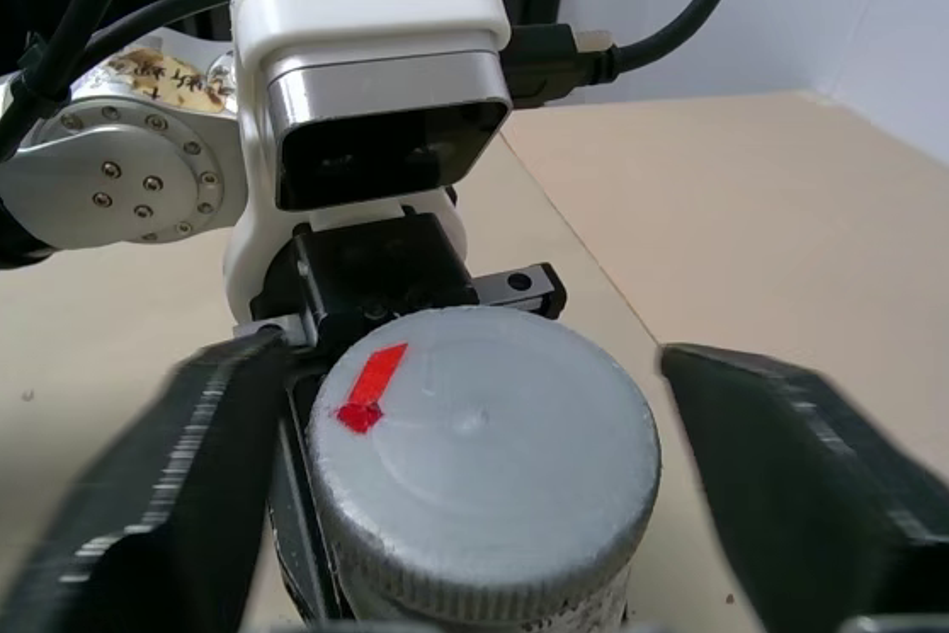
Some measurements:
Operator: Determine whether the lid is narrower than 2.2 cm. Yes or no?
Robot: No.
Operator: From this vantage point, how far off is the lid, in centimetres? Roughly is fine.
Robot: It's about 9 cm away.
